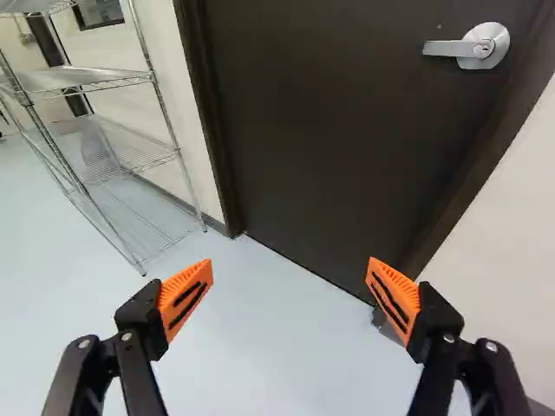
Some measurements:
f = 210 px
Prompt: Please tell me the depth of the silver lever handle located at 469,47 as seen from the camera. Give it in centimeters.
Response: 37.5 centimeters

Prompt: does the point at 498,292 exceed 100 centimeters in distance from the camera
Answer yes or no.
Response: no

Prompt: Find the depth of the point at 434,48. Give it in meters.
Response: 0.417 meters

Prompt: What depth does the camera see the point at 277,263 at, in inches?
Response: 48.6 inches

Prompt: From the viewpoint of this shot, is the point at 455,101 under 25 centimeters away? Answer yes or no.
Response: no

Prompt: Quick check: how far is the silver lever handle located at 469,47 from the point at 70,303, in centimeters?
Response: 175.9 centimeters

